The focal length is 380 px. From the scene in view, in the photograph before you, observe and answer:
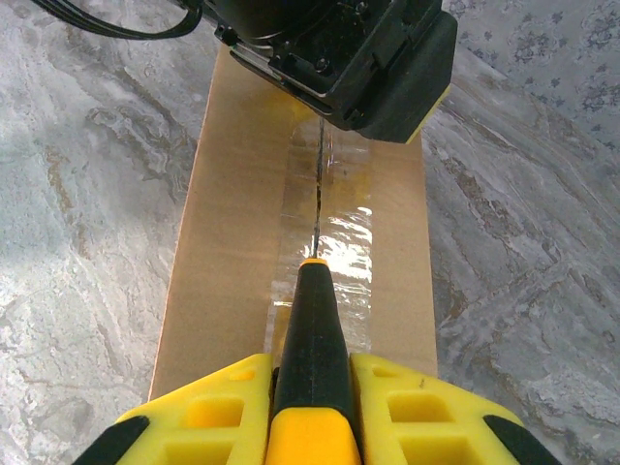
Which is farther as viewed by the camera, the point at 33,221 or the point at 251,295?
the point at 33,221

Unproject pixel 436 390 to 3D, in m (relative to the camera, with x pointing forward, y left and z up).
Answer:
(0.072, -0.024, -0.030)

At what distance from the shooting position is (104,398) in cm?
29.0

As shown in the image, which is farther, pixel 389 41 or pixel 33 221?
pixel 33 221

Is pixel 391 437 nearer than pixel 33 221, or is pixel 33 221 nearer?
pixel 391 437

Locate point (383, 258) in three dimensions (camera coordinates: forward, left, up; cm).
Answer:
(20.2, -3.8, -1.3)

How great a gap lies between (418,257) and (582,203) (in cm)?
39.0

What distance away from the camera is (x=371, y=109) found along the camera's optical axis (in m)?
0.157

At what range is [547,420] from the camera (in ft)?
1.159

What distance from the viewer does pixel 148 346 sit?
311 millimetres

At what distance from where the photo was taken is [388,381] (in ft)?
0.251

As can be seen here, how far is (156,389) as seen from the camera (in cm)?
15.6

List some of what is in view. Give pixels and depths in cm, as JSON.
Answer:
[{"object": "tape", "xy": [344, 243], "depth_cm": 20.1}, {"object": "cutter", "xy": [312, 320], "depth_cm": 9.2}, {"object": "blade", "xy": [318, 208], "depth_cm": 20.6}]

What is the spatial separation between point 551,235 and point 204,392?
47.8 centimetres

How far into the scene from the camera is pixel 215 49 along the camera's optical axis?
1.475 ft

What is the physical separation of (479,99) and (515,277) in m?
0.250

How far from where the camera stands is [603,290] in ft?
1.393

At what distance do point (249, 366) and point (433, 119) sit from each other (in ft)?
1.509
